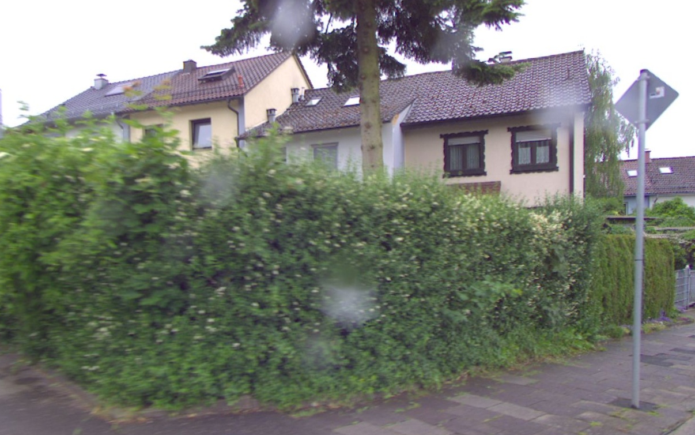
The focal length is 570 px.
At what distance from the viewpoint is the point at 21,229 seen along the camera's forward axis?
5059mm

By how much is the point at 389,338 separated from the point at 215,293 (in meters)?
1.80

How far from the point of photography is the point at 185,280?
501 centimetres

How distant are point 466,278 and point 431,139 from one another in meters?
15.5

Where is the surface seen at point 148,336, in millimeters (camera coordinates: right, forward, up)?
(-1745, 4809, -1000)

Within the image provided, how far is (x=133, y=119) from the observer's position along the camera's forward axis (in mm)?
4892

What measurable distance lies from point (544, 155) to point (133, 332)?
18747 mm

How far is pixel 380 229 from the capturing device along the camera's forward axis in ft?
19.4

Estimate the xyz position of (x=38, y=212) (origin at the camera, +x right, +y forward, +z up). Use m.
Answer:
(-2.92, 5.11, 0.06)

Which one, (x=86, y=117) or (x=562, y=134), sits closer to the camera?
(x=86, y=117)

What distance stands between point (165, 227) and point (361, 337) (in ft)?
7.02

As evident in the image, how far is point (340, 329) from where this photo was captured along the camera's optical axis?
606cm

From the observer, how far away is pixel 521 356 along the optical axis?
7764mm

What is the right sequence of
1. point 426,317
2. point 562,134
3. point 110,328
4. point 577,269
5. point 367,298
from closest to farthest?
point 110,328 → point 367,298 → point 426,317 → point 577,269 → point 562,134

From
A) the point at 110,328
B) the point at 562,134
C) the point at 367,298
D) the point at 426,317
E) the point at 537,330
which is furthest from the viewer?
the point at 562,134

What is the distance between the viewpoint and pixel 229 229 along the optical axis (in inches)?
195

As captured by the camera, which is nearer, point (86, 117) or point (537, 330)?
point (86, 117)

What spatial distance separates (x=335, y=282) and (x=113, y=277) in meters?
2.30

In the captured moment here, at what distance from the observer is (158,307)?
4904 mm

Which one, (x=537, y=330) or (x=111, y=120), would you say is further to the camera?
(x=537, y=330)

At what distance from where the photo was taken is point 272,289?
16.6 ft

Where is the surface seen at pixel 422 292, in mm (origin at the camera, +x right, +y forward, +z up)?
(805, 6363, -787)

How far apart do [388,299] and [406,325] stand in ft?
1.14
